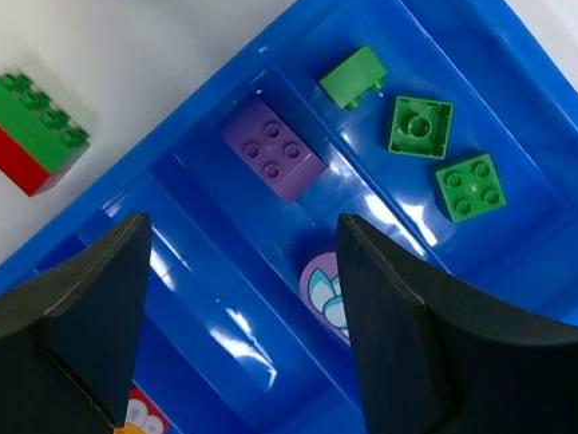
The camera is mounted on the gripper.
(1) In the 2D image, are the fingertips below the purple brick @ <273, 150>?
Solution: Yes.
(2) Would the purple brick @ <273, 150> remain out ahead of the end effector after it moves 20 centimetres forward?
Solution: No.
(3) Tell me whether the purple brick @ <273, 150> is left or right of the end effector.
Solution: Going by the photo, right.
